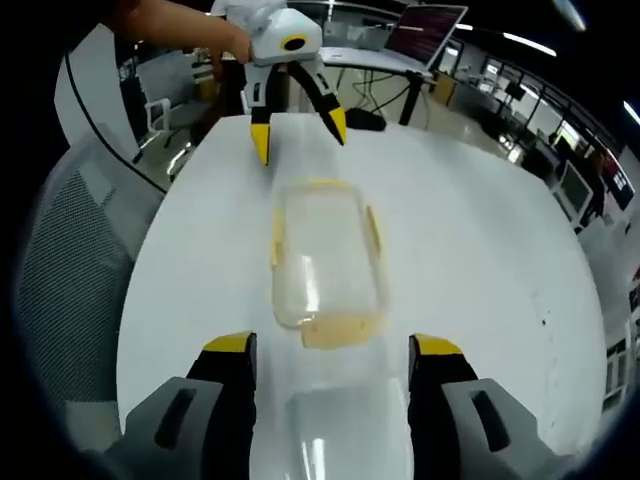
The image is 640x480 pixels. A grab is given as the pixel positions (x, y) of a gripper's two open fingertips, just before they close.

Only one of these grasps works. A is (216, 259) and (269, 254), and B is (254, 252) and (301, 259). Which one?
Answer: B

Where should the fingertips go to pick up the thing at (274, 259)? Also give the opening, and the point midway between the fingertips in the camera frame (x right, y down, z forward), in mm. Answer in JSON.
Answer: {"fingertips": [[251, 248], [305, 244]], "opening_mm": 57, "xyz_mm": [-52, 4, 214]}

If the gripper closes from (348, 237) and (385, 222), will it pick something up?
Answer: Yes

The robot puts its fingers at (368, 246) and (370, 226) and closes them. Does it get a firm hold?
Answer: No

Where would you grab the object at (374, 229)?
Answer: [[357, 209], [379, 268]]

